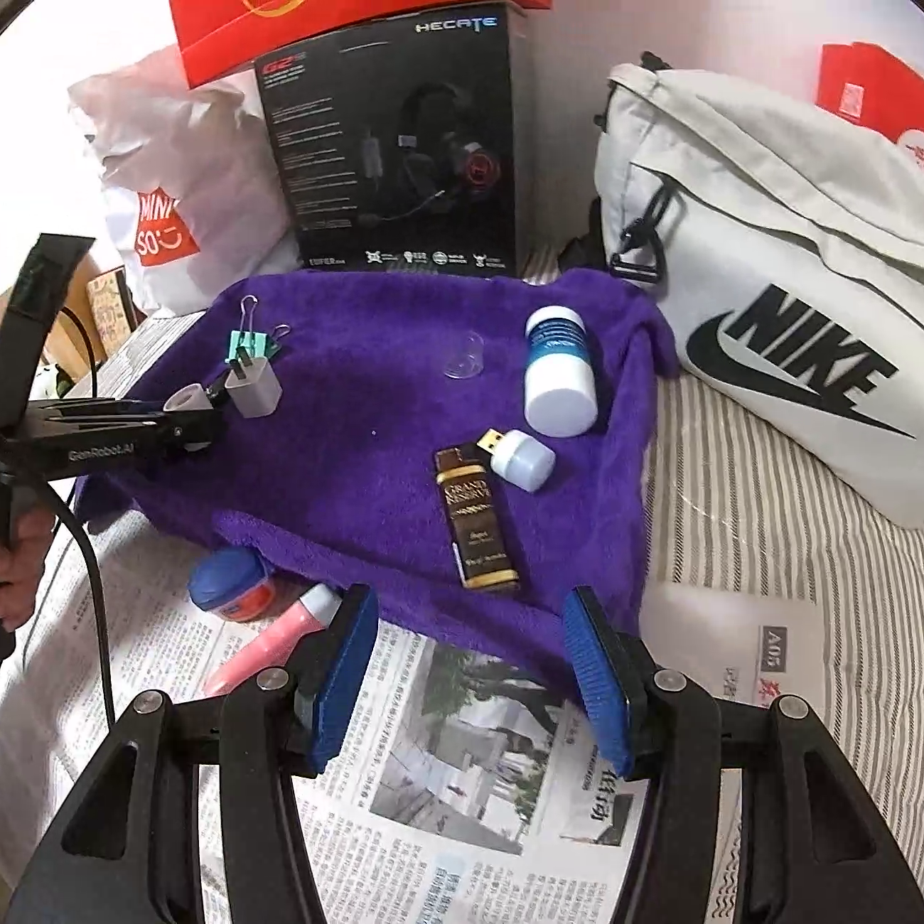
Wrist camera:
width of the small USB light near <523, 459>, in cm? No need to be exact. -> 2 cm
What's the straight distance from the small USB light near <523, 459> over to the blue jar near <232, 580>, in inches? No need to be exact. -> 5 in
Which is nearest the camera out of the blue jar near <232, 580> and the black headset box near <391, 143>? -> The blue jar
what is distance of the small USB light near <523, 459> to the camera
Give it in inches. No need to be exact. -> 8 in
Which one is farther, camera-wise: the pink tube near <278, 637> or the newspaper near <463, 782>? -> The pink tube
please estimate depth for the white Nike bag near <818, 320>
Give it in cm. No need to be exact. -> 15 cm
